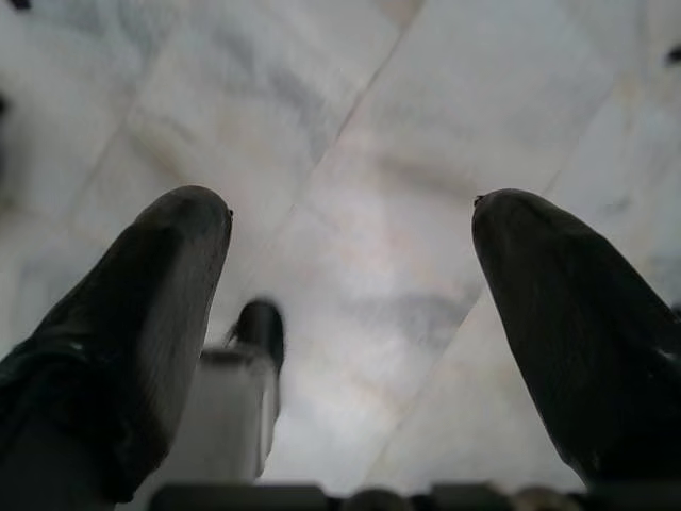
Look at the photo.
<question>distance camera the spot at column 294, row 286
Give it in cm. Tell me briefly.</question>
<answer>The spot at column 294, row 286 sits about 63.7 centimetres away.</answer>
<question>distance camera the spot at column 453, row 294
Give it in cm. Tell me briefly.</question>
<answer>The spot at column 453, row 294 sits about 64.4 centimetres away.</answer>
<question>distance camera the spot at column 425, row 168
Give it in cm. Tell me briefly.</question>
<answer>The spot at column 425, row 168 sits about 63.1 centimetres away.</answer>
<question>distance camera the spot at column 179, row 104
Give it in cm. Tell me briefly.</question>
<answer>The spot at column 179, row 104 sits about 61.2 centimetres away.</answer>
